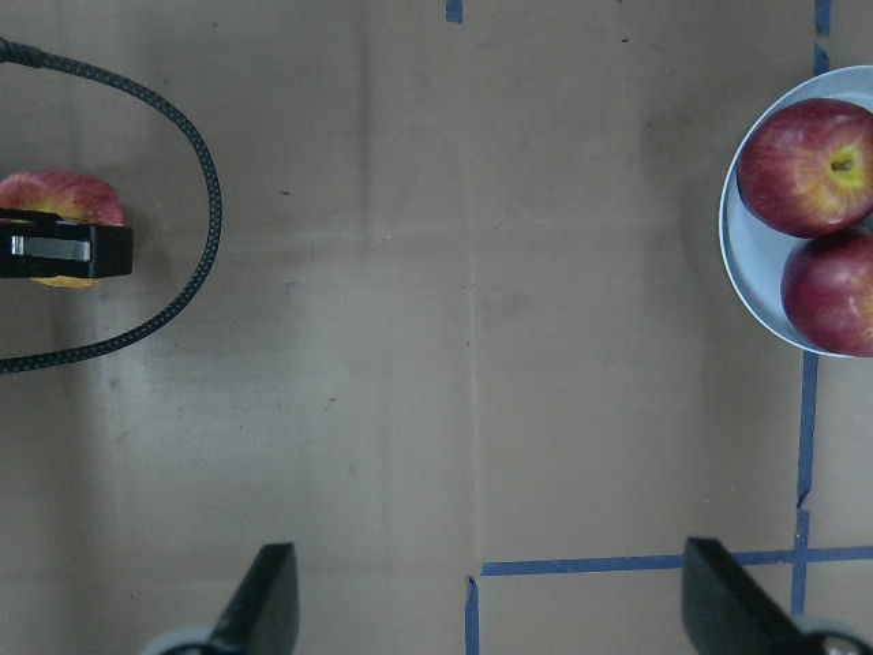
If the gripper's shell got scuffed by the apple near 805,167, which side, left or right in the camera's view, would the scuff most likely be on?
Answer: Right.
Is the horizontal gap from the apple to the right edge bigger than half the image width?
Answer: No.
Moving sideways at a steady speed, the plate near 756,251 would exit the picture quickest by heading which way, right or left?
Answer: Right.
